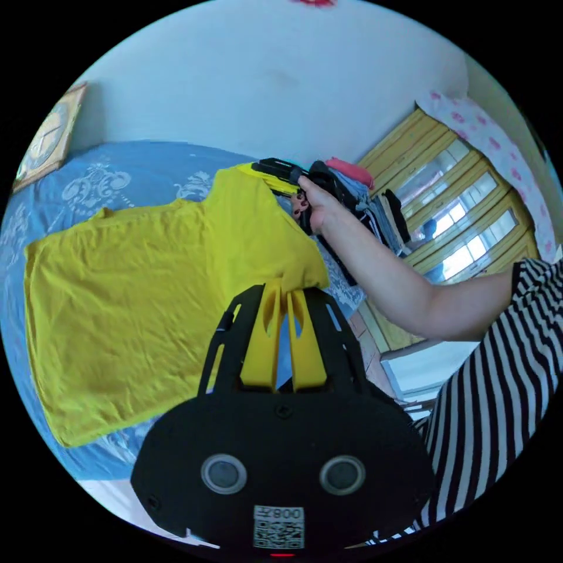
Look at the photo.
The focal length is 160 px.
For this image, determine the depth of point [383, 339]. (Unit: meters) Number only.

2.241

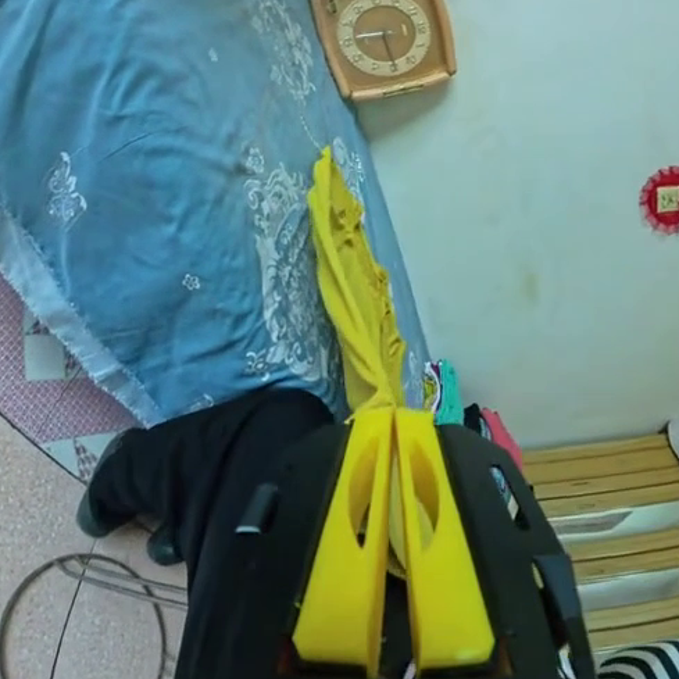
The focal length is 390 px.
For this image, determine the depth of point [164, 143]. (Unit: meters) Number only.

0.607

